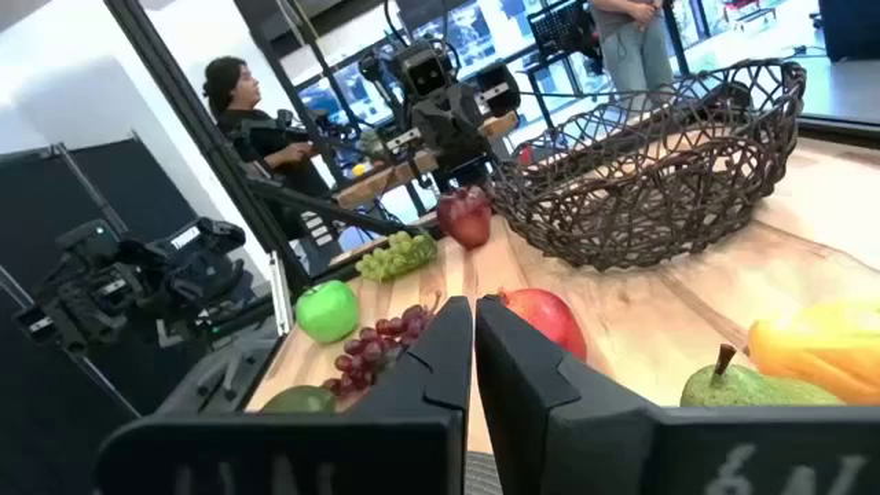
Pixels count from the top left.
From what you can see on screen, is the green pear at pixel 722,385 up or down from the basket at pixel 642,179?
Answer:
down
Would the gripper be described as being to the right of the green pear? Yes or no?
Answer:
no
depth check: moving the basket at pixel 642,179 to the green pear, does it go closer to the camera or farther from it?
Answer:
closer
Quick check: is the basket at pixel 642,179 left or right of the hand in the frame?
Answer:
right
